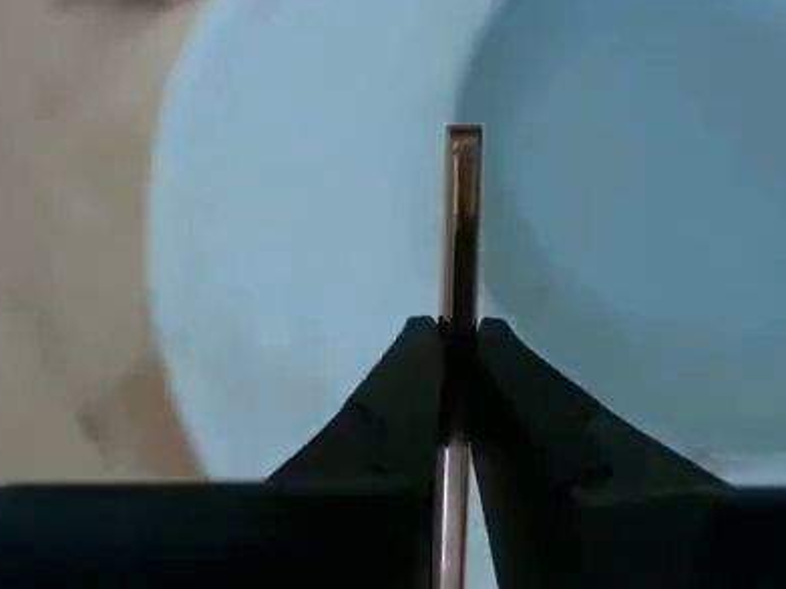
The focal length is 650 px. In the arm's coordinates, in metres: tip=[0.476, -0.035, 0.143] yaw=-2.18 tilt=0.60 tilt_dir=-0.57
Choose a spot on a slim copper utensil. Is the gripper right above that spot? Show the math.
Slim copper utensil: at (461, 248)
Spot straight below the gripper: (432, 373)
Error right in the picture ≈ 0.001 m
Error up in the picture ≈ 0.014 m
Picture right, in the arm's axes = (cos(yaw), sin(yaw)) = (cos(-2.18), sin(-2.18)) = (-0.572, -0.820)
Picture up, in the arm's axes = (-sin(yaw), cos(yaw)) = (0.820, -0.572)
Move = error right · picture right + error up · picture up = 0.001 · (-0.572, -0.820) + 0.014 · (0.820, -0.572) = (0.011, -0.009) m
Goal = tip + move = (0.476, -0.035) + (0.011, -0.009) = (0.487, -0.044) m
Distance to move = √(0.011² + (-0.009)²) = 0.014 m
Lined up (within 0.02 m)? 0.014 < 0.02, so yes
